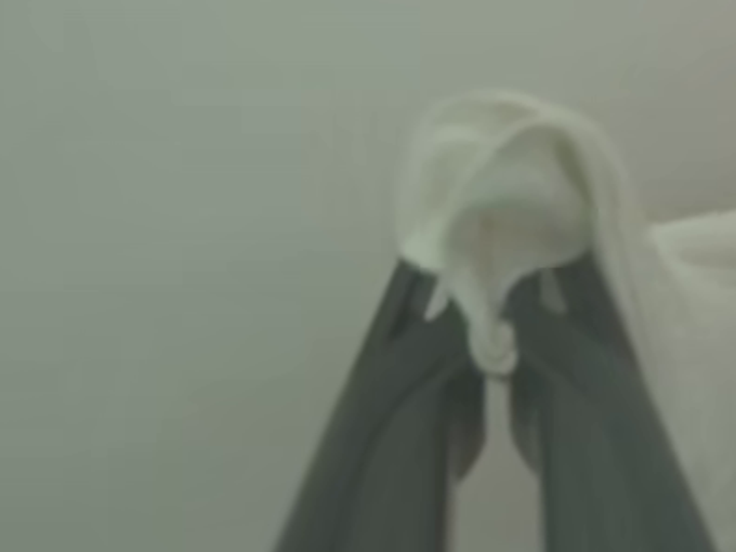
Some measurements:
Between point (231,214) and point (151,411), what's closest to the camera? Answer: point (231,214)
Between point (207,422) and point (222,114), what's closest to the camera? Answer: point (222,114)
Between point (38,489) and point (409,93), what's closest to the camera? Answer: point (409,93)
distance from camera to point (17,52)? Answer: ~247 mm
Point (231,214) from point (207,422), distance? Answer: ~73 mm
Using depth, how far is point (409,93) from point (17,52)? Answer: ~101 mm
